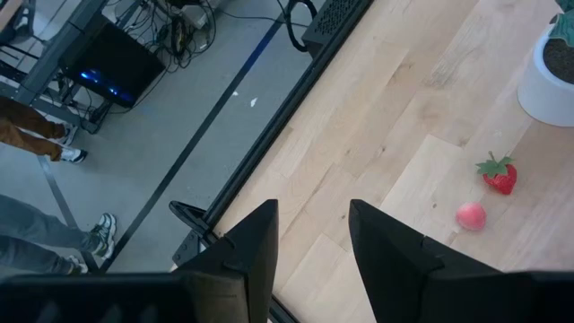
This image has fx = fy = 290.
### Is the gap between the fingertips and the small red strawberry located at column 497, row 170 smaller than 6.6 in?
No

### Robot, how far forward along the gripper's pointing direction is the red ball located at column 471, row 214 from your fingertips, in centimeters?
That'd be 18.8 cm.

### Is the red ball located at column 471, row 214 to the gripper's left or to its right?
Pretty sure it's right.

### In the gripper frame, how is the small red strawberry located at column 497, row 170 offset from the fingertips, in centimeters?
Move 22.3 cm right, 6.2 cm down and 20.6 cm forward.

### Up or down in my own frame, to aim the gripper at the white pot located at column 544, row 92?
In the gripper frame, the vertical direction toward the white pot located at column 544, row 92 is up.

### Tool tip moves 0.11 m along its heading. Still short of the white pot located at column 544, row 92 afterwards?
Yes

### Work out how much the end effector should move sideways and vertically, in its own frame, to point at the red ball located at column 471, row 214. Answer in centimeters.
The in-plane displacement from the gripper axis to the red ball located at column 471, row 214 amounts to 19.3 cm right and 10.8 cm down.

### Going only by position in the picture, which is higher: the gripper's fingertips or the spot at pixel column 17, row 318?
The gripper's fingertips are higher in the picture.

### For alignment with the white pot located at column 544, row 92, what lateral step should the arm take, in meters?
Best guess: 0.263 m right.

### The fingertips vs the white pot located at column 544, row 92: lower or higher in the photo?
The fingertips are lower in the photo.

